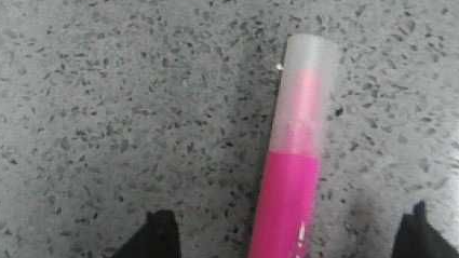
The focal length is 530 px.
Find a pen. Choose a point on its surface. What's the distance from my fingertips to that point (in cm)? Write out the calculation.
Where the fingertips would meet: at (286, 250), depth ≈ 11.6 cm
Pen: at (289, 186), depth ≈ 14.8 cm
Forward = object depth − fingertip depth = 14.8 − 11.6 = 3.2 cm
Right of the fingertips ≈ 0.1 cm
Down from the fingertips ≈ -0.9 cm
Straight-line distance = √(forward² + right² + down²) = √(3.2² + 0.1² + (-0.9)²) = 3.3 cm
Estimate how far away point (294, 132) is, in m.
0.151
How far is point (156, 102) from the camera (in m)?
0.170
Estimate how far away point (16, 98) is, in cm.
17.7
